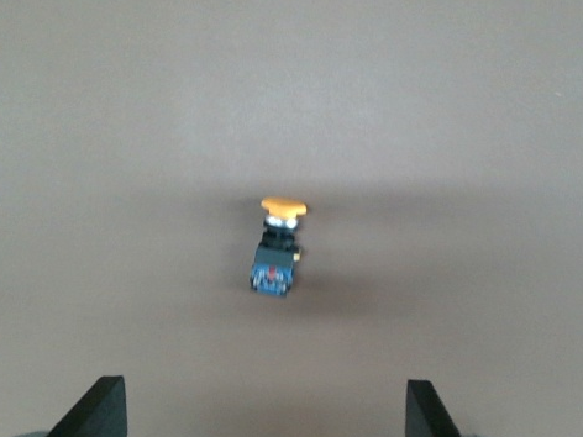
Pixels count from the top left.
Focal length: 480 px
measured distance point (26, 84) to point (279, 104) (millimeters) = 225
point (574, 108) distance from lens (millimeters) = 403
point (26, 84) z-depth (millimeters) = 424
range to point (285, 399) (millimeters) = 453
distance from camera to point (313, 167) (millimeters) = 422
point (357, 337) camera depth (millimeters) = 441
